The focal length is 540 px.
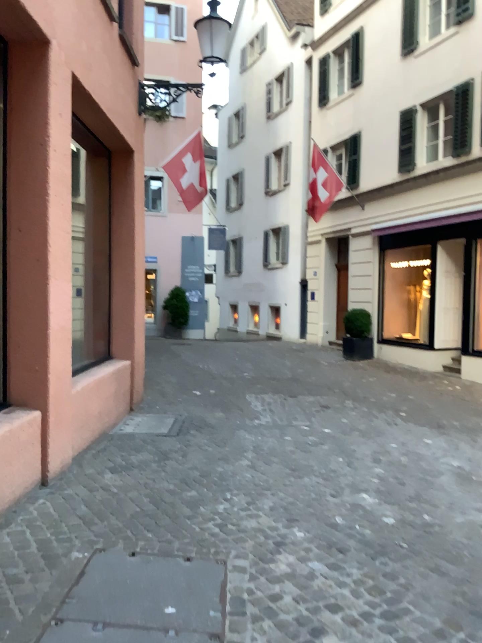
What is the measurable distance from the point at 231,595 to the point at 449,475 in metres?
2.94

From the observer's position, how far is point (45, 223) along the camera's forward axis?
153 inches

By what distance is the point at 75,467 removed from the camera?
4.16 meters

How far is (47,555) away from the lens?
2730mm

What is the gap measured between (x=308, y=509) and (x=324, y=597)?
1.10 meters

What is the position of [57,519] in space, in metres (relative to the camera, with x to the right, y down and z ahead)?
(-1.08, 1.21, 3.16)

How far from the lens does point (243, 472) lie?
171 inches

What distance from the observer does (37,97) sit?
151 inches

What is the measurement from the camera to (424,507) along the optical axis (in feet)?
12.8

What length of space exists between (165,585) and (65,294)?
2425 mm

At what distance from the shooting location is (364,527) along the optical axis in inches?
135

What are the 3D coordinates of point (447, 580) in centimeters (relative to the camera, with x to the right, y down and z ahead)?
(109, 140, 283)

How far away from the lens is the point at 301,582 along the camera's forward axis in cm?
267

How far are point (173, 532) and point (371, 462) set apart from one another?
234cm

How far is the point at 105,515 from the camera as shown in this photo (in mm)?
3299

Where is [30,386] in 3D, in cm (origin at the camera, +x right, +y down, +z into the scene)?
(-152, 52, 388)
